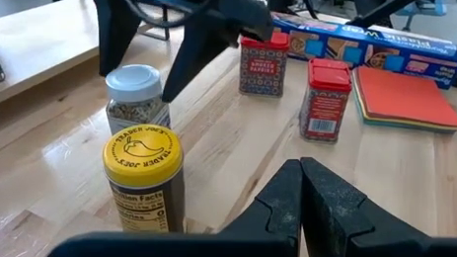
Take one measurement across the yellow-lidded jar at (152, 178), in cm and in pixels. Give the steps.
Actual size ≈ 4.5 cm
Endpoints: (109, 178), (183, 178)
Apparent size = 183 − 109 = 74 px
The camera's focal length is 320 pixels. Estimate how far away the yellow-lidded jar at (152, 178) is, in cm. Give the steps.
Depth = focal length × actual size ÷ apparent size = 320 × 4.5 ÷ 74 = 19.5 cm
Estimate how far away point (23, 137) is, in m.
0.355
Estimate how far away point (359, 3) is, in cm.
234.2
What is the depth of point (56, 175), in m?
0.318
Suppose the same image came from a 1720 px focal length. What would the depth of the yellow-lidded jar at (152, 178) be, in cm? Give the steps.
Depth = focal length × actual size ÷ apparent size = 1720 × 4.5 ÷ 74 = 104.6 cm
